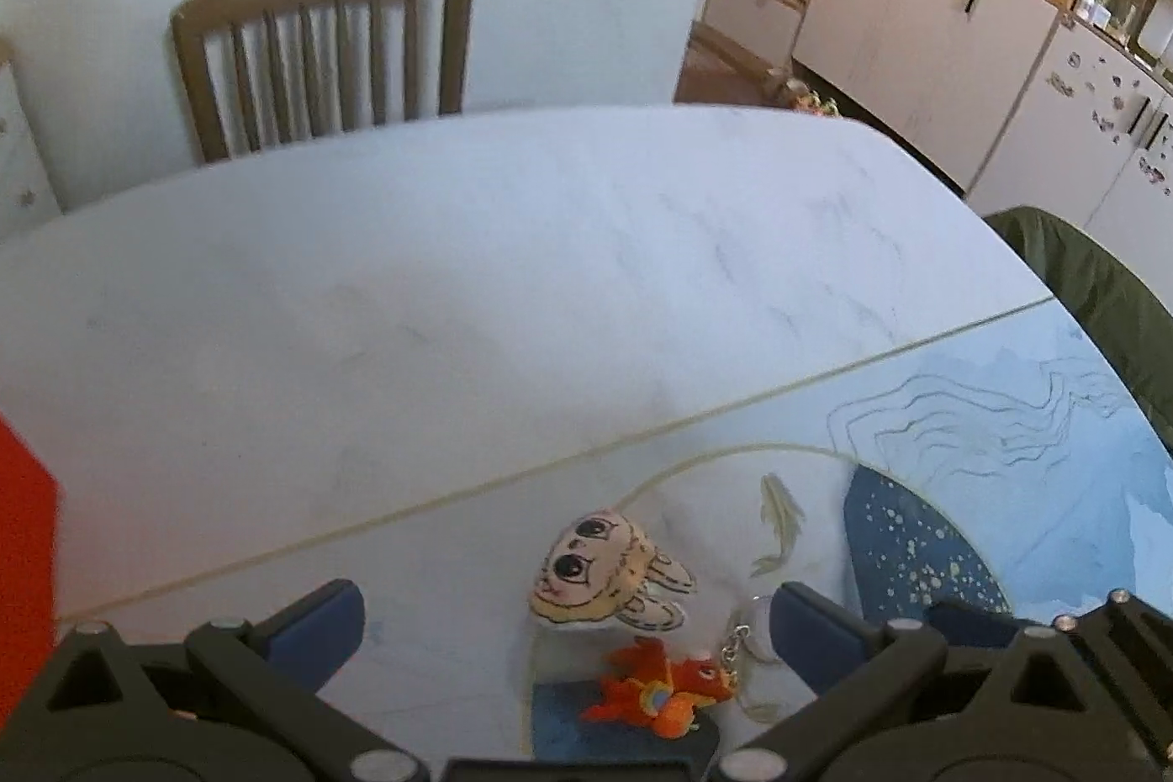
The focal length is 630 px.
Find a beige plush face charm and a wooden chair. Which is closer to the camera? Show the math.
Beige plush face charm: at (604, 576), depth ≈ 20.5 cm
Wooden chair: at (324, 44), depth ≈ 74.4 cm
Compare the depths: 20.5 < 74.4
Answer: beige plush face charm
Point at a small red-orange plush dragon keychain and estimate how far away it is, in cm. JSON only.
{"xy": [663, 694], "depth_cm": 20.0}
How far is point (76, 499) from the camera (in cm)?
21.3
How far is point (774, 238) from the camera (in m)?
0.371
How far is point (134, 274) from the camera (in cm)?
28.7
